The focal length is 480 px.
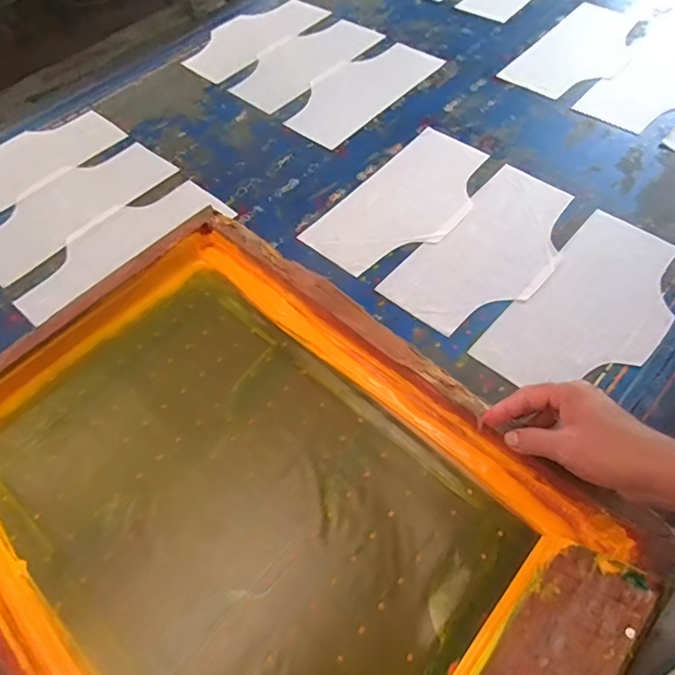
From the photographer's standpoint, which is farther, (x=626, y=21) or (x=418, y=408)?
(x=626, y=21)

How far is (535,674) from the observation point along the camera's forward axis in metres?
0.372

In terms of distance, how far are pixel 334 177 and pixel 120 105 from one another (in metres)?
0.492

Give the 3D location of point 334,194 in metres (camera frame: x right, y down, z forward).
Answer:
(-0.006, -0.228, 0.782)

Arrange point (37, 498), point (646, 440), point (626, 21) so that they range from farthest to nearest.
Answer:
point (626, 21), point (37, 498), point (646, 440)

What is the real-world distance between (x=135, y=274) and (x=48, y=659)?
0.450 metres

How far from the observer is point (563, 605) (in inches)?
16.13

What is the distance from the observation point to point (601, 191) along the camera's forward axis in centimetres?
75.0

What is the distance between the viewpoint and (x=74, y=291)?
0.693 metres

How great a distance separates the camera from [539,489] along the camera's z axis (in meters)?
0.488

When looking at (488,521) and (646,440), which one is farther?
(488,521)

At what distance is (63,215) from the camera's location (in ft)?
2.622

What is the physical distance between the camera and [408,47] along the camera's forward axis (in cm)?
99.2

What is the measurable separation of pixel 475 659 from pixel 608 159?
0.748m

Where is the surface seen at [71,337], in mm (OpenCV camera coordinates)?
(-352, 1, 640)

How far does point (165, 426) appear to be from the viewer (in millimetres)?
578

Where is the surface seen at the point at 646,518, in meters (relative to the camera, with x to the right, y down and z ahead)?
(0.276, 0.162, 0.427)

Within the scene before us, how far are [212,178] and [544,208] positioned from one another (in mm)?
537

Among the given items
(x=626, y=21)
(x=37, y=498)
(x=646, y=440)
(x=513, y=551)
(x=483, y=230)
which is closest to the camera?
(x=646, y=440)

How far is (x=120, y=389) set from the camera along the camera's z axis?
61.2 cm

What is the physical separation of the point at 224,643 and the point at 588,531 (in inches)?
14.51

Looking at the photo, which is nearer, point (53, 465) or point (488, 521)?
point (488, 521)

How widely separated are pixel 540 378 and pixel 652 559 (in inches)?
8.85
